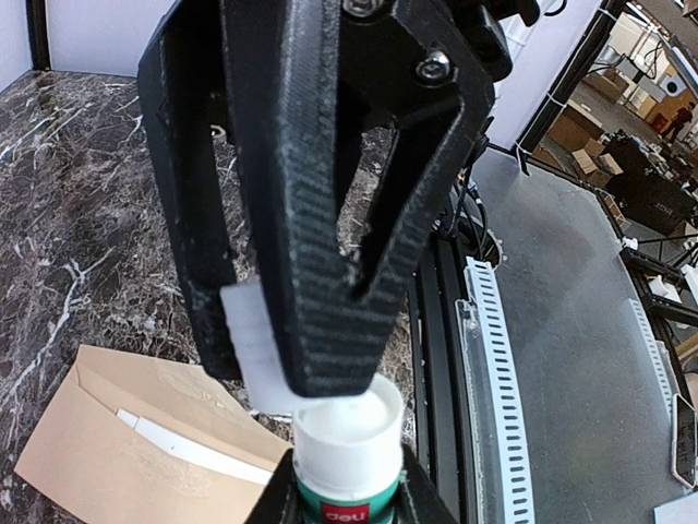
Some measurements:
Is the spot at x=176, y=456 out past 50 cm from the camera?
nope
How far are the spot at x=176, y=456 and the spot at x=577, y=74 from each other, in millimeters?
800 mm
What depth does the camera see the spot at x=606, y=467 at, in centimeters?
31.7 cm
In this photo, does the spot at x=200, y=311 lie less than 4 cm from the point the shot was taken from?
nope
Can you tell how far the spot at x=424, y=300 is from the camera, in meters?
0.397 m
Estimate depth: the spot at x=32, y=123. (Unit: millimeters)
395 mm
